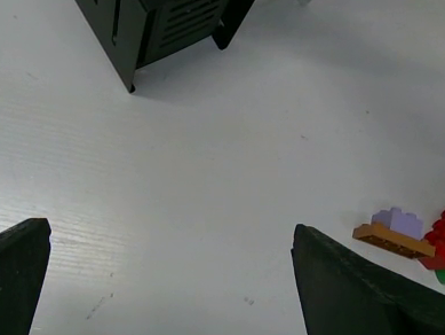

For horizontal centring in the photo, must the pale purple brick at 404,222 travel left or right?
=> left
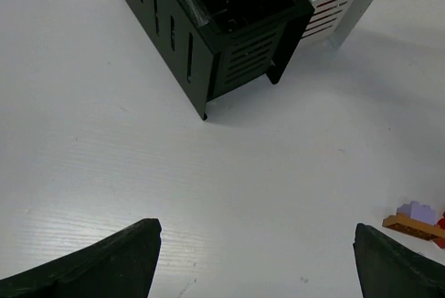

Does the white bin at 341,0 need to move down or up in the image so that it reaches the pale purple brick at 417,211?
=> down
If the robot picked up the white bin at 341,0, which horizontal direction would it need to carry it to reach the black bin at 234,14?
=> left
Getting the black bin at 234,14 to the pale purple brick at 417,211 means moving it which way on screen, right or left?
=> right
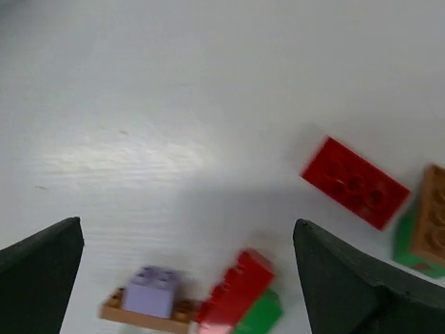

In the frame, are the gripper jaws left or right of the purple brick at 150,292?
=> right
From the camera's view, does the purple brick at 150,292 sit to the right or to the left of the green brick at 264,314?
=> left
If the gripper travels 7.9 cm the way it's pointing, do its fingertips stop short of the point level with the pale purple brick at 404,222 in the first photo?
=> Yep
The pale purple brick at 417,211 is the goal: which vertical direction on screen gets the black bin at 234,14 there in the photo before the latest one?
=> down
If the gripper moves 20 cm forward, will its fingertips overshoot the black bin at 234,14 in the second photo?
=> Nope
